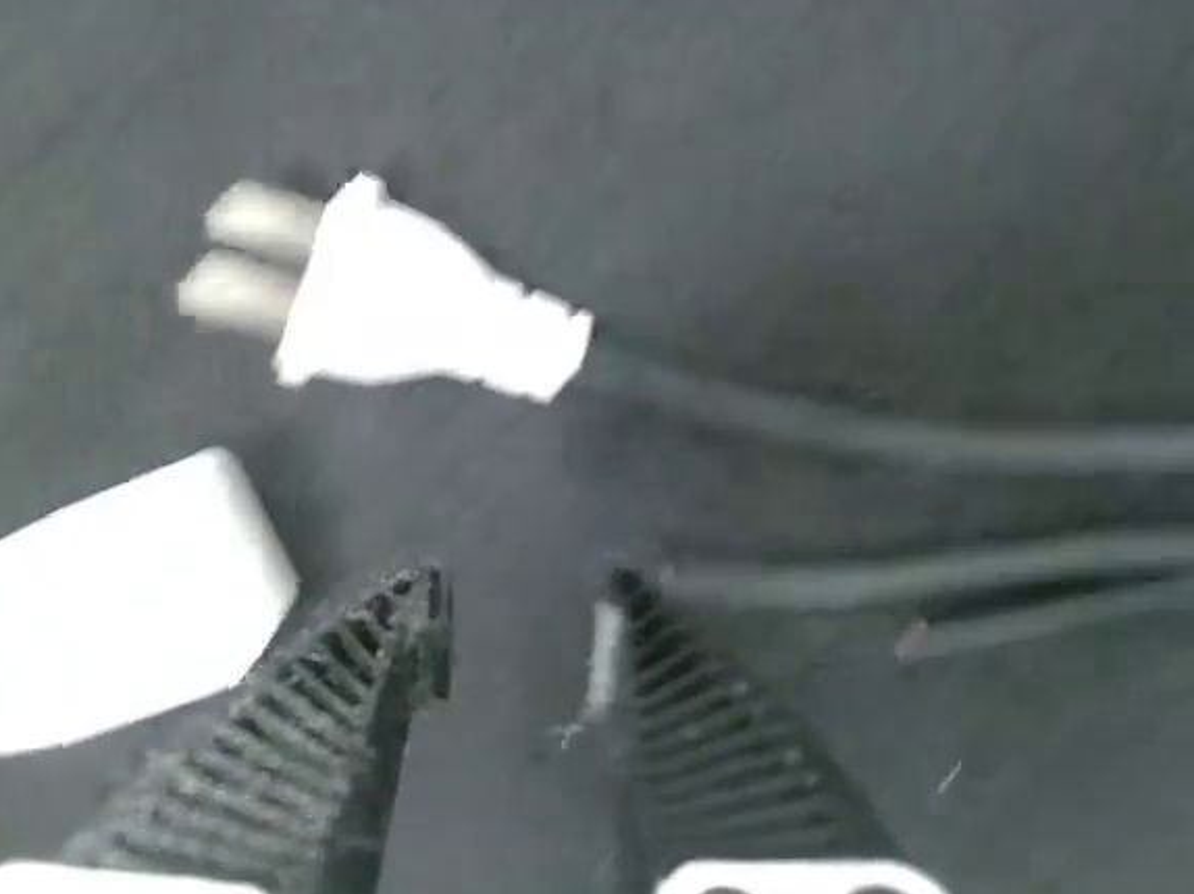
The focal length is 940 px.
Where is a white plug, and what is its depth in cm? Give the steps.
Pixel: (392, 304)
Opposite edges: (212, 207), (505, 392)
Size in the image = sqrt((505 - 212)**2 + (392 - 207)**2) = 347 px
Real size ~ 5.3 cm
Depth = focal length * real size / size in the image = 940 * 5.3 / 347 = 14.4 cm
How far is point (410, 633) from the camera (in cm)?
11.7
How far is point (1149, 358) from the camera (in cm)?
14.3
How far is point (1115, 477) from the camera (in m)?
0.15
